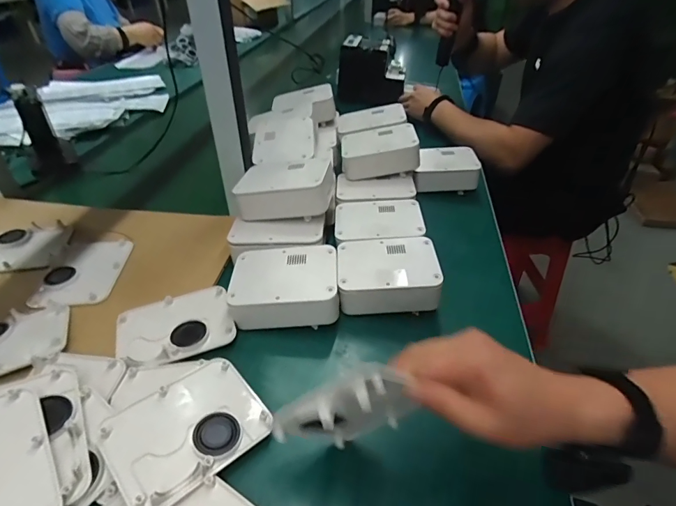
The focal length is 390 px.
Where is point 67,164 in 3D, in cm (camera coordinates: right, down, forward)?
(-53.3, -17.3, 78.0)

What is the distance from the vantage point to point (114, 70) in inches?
56.87

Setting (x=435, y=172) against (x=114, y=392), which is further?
(x=435, y=172)

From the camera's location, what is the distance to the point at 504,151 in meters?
0.821

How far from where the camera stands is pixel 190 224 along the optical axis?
62.0 cm

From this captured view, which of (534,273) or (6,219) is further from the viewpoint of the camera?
(534,273)

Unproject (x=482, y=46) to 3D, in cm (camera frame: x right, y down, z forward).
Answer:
(41.4, -59.3, 113.4)

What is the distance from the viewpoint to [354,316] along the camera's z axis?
0.492m

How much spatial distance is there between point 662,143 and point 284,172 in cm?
244.5

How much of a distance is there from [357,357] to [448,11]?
2.859 feet

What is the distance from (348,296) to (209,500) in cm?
24.7

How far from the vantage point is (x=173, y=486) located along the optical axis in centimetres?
30.5

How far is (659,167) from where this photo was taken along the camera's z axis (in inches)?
84.05

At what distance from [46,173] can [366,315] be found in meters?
0.713

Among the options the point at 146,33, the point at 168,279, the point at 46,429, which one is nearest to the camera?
the point at 46,429

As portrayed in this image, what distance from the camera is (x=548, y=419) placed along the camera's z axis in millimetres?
263

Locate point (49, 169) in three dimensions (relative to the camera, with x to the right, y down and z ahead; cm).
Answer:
(-56.4, -16.4, 77.6)

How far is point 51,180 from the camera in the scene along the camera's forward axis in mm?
784

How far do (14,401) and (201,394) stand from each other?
0.149 metres

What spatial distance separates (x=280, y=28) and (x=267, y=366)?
7.145 feet

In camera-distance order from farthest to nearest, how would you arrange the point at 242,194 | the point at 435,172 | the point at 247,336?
the point at 435,172 → the point at 242,194 → the point at 247,336

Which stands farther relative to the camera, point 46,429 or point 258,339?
point 258,339

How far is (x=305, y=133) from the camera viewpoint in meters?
0.649
